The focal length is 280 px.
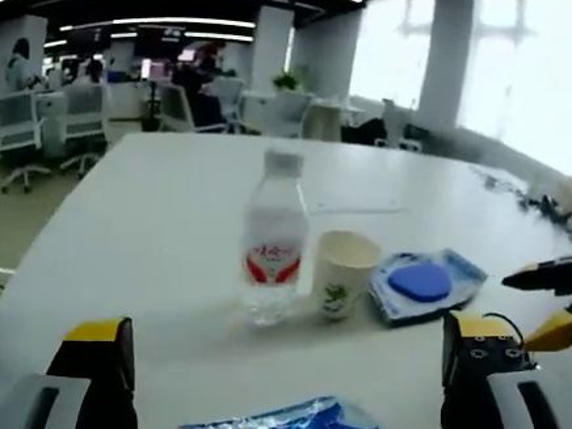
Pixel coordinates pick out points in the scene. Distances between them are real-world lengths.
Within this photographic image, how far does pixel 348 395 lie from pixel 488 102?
2.874 metres

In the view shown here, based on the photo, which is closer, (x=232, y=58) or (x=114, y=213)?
(x=114, y=213)

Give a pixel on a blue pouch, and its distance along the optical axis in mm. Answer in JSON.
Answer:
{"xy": [423, 281], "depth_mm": 353}

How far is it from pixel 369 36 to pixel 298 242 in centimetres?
447.8

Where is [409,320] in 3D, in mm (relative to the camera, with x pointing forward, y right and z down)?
(299, 151, 130)

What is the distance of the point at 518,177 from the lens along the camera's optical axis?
5.829ft

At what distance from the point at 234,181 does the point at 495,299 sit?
56.0 centimetres

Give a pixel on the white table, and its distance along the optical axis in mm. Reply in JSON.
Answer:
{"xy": [147, 186], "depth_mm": 516}

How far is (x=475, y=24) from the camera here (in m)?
1.855

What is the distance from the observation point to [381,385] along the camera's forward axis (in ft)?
0.717

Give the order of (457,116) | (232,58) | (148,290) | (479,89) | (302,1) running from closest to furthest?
(148,290), (479,89), (457,116), (302,1), (232,58)

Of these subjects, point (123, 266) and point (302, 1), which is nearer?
point (123, 266)

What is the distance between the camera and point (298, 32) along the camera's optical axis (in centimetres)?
549.3

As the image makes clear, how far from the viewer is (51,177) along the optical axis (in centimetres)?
198.0

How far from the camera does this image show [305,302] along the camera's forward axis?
312 millimetres

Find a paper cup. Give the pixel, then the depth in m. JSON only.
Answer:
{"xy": [344, 274], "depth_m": 0.257}

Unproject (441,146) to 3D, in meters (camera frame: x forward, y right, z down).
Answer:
(2.554, 1.647, -0.700)

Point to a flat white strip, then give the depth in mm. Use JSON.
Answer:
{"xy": [357, 204], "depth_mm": 590}

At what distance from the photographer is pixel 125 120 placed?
3.714 meters

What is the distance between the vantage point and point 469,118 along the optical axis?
2249 millimetres

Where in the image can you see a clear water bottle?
[274, 232]

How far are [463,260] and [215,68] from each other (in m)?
5.856
